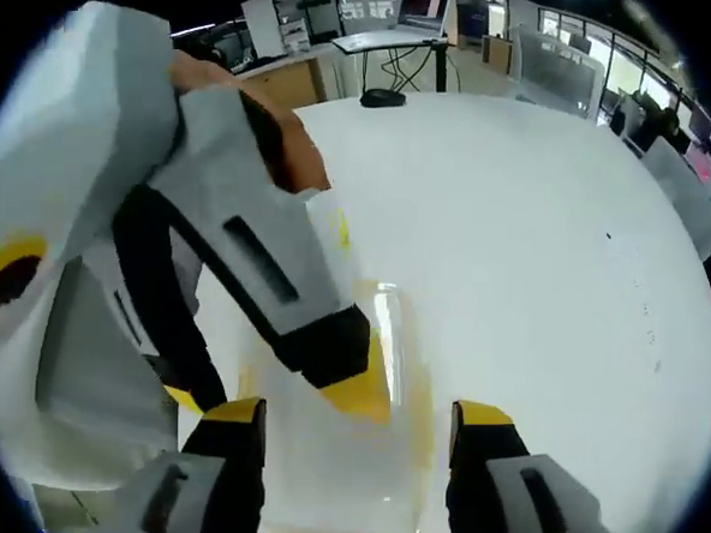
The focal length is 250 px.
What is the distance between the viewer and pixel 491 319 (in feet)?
0.680

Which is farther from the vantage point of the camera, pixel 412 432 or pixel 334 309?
pixel 412 432

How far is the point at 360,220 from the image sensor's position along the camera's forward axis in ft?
0.962

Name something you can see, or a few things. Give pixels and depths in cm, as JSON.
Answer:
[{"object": "container", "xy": [352, 453], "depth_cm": 16.4}]

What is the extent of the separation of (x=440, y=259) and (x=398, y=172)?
15.3 cm

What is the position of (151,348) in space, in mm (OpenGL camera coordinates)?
(-95, -37, -85)

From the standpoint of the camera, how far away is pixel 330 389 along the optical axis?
0.076 m

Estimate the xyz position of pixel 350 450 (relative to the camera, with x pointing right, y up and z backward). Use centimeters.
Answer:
(-0.4, -14.9, -16.6)

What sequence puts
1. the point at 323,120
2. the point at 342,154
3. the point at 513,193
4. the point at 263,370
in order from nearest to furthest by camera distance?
1. the point at 263,370
2. the point at 513,193
3. the point at 342,154
4. the point at 323,120

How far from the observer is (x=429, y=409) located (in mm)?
176

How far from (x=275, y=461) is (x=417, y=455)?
12.2cm

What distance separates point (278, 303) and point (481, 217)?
278mm

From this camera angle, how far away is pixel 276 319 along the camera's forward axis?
0.064m

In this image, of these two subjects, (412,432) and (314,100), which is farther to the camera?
(314,100)

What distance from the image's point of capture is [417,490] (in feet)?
0.452

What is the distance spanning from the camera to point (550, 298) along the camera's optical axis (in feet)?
0.674

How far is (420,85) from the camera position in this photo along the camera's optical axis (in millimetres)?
1495

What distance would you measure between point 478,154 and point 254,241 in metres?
0.400
